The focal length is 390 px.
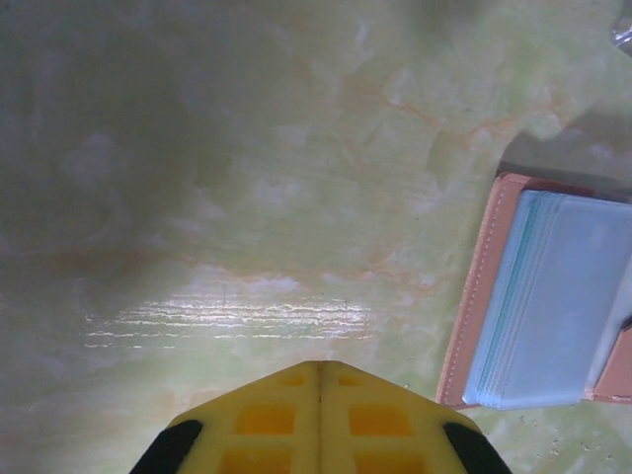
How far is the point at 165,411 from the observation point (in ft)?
0.419

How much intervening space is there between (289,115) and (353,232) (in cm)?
4.5

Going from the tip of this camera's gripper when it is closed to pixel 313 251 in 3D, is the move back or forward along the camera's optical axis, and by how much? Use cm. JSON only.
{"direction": "forward", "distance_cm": 3.5}

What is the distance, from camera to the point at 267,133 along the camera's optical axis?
0.114 m

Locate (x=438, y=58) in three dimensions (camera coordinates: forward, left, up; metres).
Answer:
(0.127, -0.041, 0.059)

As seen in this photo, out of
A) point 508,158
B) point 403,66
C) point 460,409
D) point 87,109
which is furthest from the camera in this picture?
point 460,409

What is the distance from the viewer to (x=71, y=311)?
0.108 m

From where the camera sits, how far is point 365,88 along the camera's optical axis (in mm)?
121

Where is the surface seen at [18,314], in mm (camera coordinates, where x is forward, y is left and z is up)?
(104, 81, -21)

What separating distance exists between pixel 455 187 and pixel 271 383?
102mm

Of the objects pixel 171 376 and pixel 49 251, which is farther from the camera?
pixel 171 376

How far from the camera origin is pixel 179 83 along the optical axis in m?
0.102

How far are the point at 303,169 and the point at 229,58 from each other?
37 millimetres

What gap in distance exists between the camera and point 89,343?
113 millimetres

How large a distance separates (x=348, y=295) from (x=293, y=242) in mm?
30

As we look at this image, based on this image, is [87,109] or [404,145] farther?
[404,145]

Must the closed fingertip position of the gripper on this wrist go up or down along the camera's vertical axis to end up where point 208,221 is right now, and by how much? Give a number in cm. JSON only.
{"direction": "up", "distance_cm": 3.4}

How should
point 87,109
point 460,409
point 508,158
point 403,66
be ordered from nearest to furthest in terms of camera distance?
point 87,109 → point 403,66 → point 508,158 → point 460,409

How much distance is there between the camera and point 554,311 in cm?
16.2

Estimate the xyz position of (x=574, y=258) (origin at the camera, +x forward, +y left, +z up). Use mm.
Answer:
(158, -106, -9)

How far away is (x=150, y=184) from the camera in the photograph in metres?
0.107

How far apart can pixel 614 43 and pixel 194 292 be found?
7.29 inches

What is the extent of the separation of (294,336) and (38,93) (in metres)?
0.102

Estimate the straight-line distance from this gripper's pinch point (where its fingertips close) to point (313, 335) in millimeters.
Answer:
45

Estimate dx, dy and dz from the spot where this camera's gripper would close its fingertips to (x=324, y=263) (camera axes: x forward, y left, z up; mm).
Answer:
(38, -2, 21)

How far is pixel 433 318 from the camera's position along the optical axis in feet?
0.522

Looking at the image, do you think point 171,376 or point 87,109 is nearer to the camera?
point 87,109
